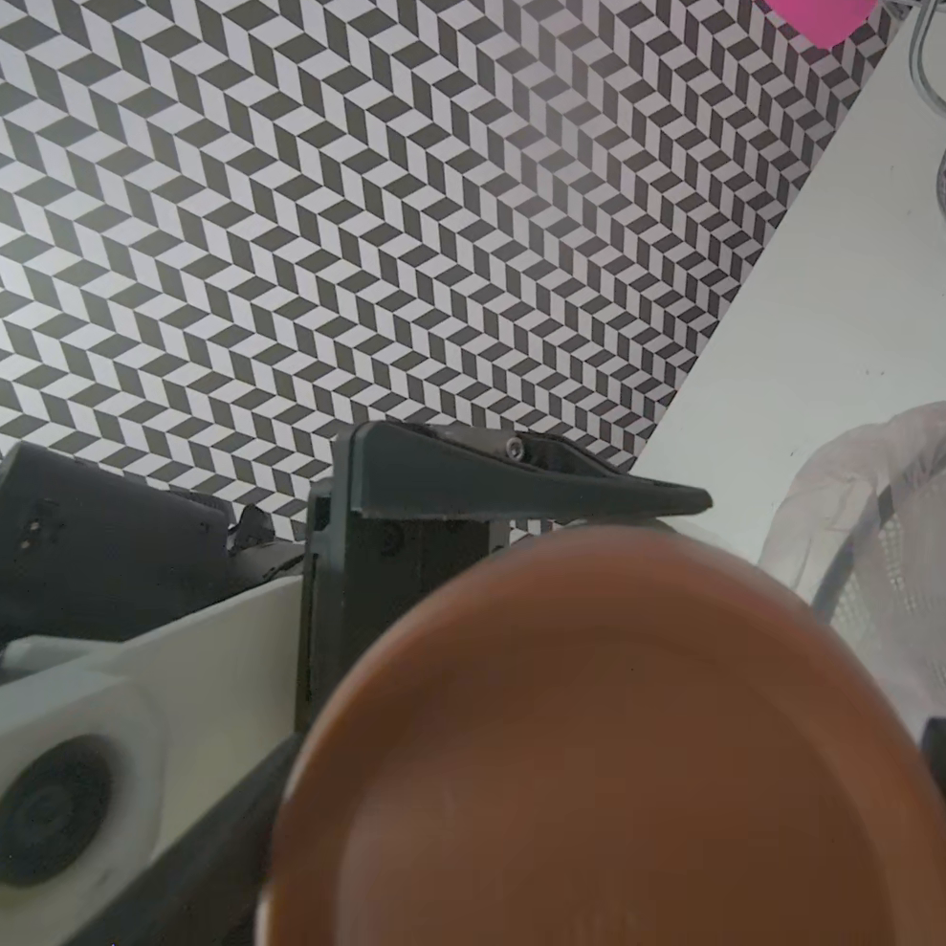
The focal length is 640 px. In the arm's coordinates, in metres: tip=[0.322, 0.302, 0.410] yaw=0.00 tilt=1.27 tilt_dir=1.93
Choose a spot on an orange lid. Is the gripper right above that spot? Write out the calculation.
Orange lid: at (608, 741)
Spot straight below the gripper: (605, 766)
Gap right in the image ≈ 0.018 m
Gap up in the image ≈ -0.002 m
Image right, in the arm's axes = (cos(yaw), sin(yaw)) = (cos(0.00), sin(0.00)) = (1.000, 0.000)
Image up, in the arm's axes = (-sin(yaw), cos(yaw)) = (0.000, 1.000)
Move = gap right · image right + gap up · image up = 0.018 · (1.000, 0.000) + (-0.002) · (0.000, 1.000) = (0.018, -0.002) m
New position = tip + move = (0.322, 0.302) + (0.018, -0.002) = (0.340, 0.300) m
Distance to move = √(0.018² + (-0.002)²) = 0.018 m
Lined up (within 0.02 m)? 0.018 < 0.02, so yes
